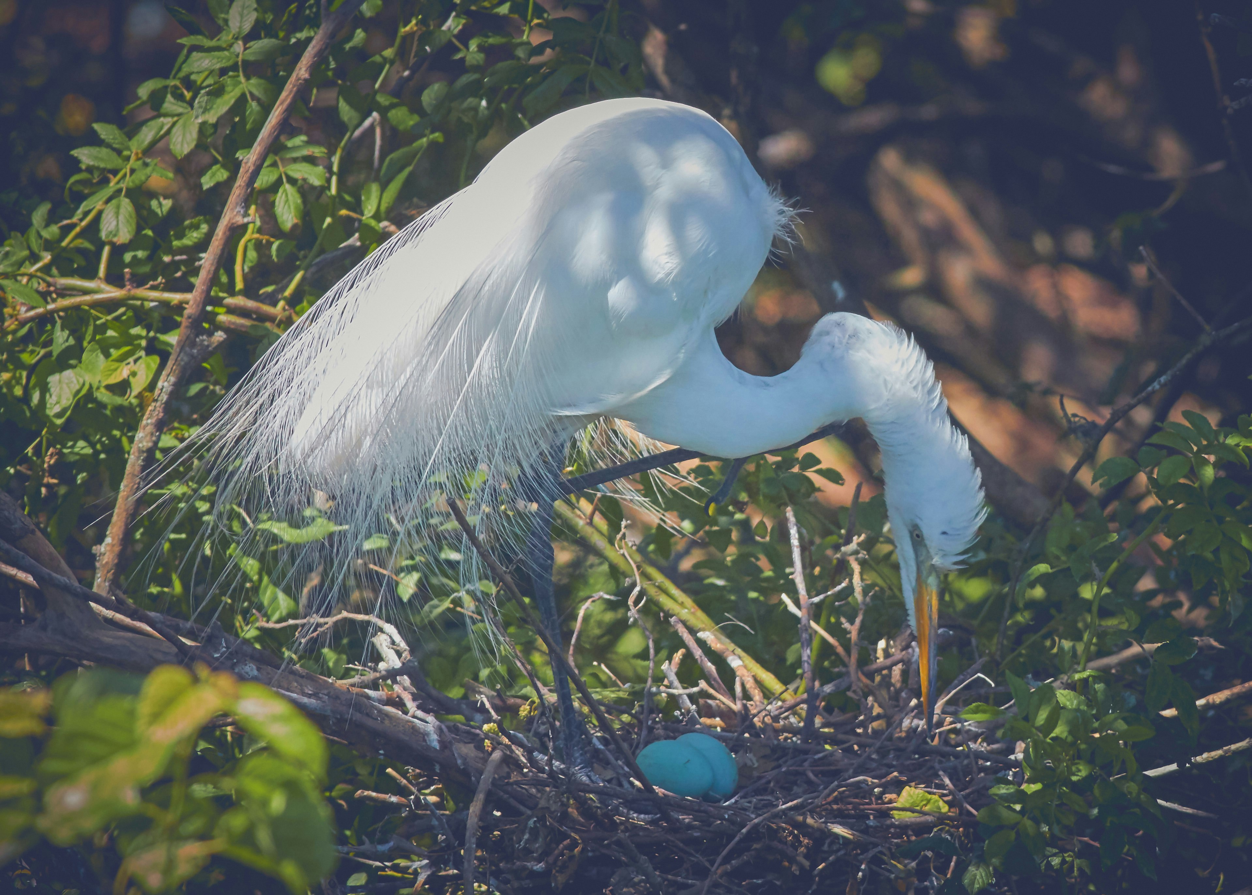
For the blue egg seen at (676, 767) versus the surface at (1072, 723), the deeper object is the blue egg seen at (676, 767).
The camera sees the white bird at a depth of 0.837 metres.
The z-distance from the camera to the surface at (710, 217) is 0.847 metres.
The distance between the lens and the surface at (739, 413) is 0.864 metres.
The surface at (416, 449) has a depth from the camera of 0.847 metres.
